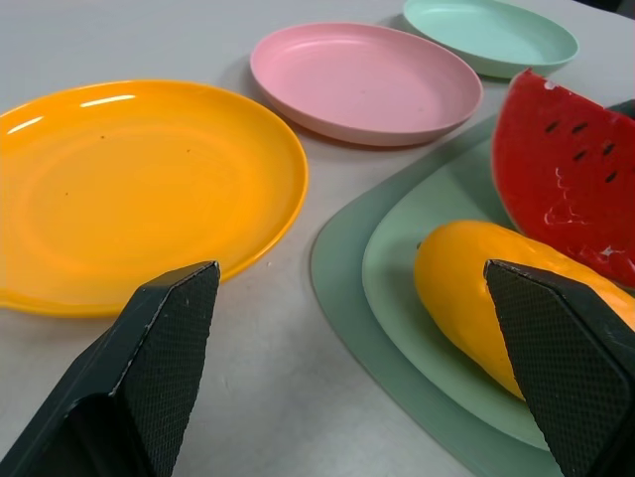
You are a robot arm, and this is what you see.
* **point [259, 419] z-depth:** 15.3 centimeters
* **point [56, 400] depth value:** 5.6 centimeters
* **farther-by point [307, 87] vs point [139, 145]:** 6.8 centimeters
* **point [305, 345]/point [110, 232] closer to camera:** point [305, 345]
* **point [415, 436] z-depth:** 15.3 centimeters
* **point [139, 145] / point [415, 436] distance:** 23.3 centimeters
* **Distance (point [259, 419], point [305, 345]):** 3.7 centimeters
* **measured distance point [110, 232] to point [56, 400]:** 17.0 centimeters
